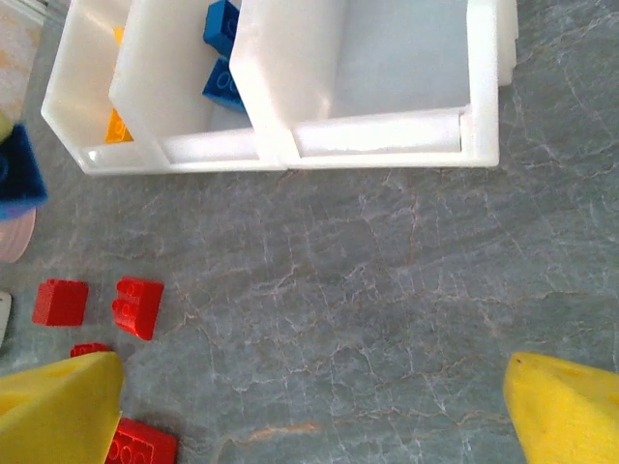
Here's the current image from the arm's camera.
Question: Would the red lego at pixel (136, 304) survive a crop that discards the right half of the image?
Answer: Yes.

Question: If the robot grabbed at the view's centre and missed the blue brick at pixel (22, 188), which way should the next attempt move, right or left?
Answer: Left.

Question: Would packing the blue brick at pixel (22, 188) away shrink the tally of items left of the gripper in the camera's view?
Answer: Yes.

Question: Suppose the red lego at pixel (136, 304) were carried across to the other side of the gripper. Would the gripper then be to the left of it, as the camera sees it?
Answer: Yes.

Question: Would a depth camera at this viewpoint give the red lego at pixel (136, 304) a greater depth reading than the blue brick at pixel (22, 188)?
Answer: Yes.

